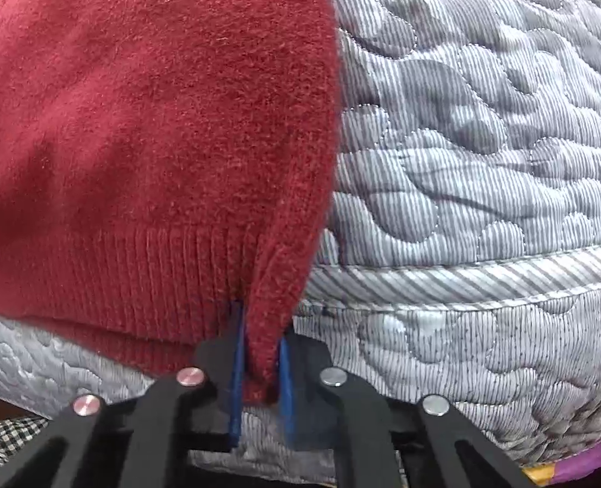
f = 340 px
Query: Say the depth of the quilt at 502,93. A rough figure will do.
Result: Approximately 0.10 m
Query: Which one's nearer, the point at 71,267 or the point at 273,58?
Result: The point at 273,58
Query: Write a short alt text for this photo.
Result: A robot gripper pinches the ribbed edge of a red knit garment lying on a grey quilted cover.
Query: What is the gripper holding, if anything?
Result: The gripper is holding the edge of a red knitted garment between its two fingers.
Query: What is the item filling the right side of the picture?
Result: A grey striped quilt
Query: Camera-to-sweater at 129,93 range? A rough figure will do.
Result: Approximately 0.11 m
